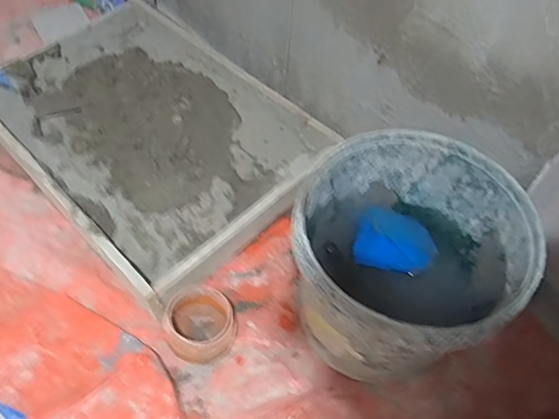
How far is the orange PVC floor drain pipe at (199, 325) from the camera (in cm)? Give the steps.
Opposite edges: (199, 287), (199, 364)
Real size ≈ 13.2 cm
Size in pixels = 364 − 287 = 77 px
Focal length ≈ 460 px
Distance = focal length × real size / size in pixels = 460 × 13.2 / 77 = 78.9 cm
